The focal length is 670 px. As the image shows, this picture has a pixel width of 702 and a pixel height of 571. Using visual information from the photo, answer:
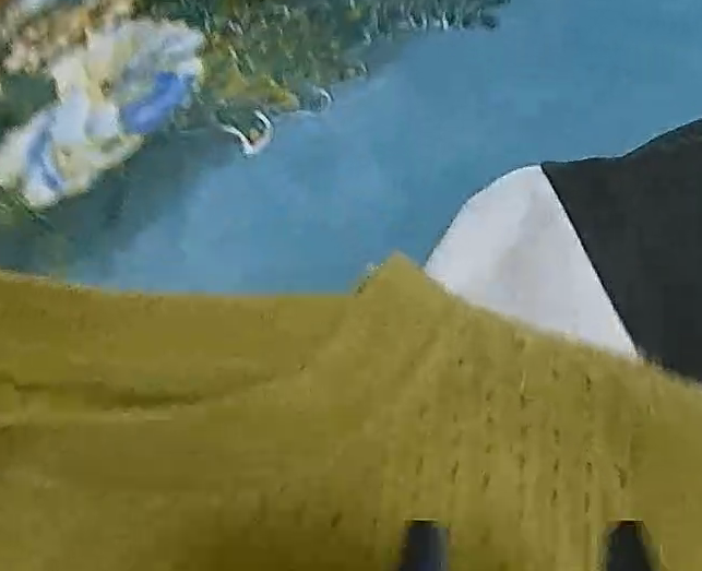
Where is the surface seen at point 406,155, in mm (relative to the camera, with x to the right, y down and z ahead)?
(32, -79, 403)

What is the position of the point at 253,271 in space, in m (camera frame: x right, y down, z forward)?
(-0.056, -0.009, 0.382)

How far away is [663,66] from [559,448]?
0.337 m

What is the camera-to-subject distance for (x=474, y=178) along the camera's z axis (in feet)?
1.251

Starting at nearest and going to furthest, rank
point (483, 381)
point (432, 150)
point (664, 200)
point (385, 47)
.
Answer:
point (483, 381)
point (664, 200)
point (432, 150)
point (385, 47)

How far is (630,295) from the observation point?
0.765 feet

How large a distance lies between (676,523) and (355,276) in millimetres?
235

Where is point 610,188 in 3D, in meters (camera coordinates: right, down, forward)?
(0.112, -0.045, 0.276)

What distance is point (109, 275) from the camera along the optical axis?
41.1cm

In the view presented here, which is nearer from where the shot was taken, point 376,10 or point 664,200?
point 664,200

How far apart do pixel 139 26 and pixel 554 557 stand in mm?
573

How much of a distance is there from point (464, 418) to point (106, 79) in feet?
1.571

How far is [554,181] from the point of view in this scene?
0.967 ft

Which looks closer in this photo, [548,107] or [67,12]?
[548,107]

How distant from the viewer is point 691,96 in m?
0.384

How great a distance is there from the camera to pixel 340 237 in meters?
0.381

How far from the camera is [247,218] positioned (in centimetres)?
40.6

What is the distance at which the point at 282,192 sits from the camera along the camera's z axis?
410 millimetres

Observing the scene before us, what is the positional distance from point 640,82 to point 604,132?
5.7cm

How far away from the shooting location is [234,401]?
0.202 m

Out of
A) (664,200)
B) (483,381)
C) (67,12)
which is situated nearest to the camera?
(483,381)

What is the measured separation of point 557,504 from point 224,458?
0.319 feet

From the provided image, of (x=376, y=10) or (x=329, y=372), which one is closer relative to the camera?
(x=329, y=372)
